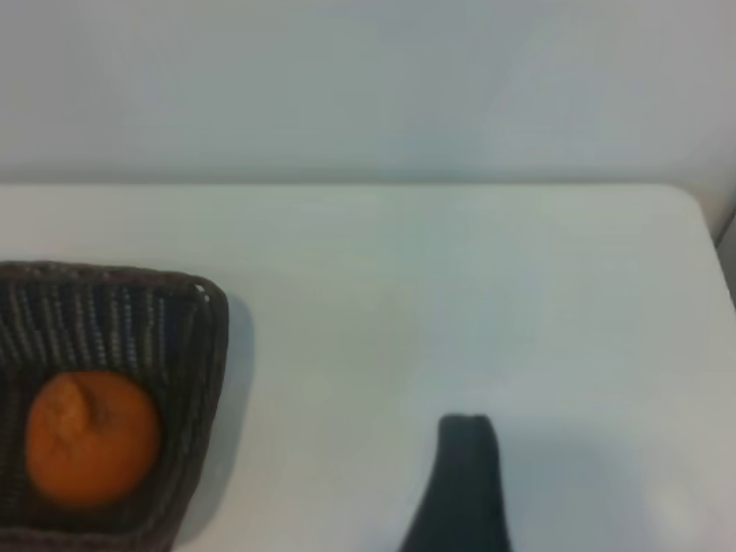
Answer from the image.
> Need the closer of the surface at (495, 141) and the orange seen at (92, 436) to the camera.
The orange seen at (92, 436)
> Give me the direct distance from the orange seen at (92, 436) to the surface at (367, 493).
~19.9 cm
> When you look at this photo, can you tell me which of the two, the surface at (305, 107) or the surface at (580, 426), is positioned farther away from the camera that took it?
The surface at (305, 107)
